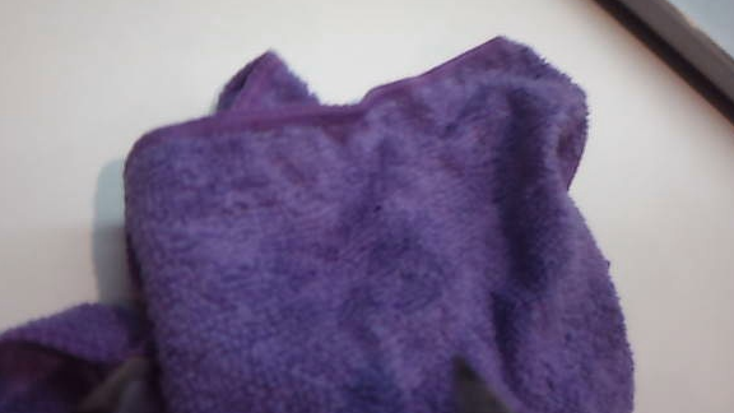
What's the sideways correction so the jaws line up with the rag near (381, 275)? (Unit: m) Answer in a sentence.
Relative to the jaws, the side-to-side position of the rag near (381, 275) is 0.016 meters right.

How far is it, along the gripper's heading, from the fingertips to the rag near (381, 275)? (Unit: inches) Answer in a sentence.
The along-axis distance from the fingertips to the rag near (381, 275) works out to 1.8 inches.

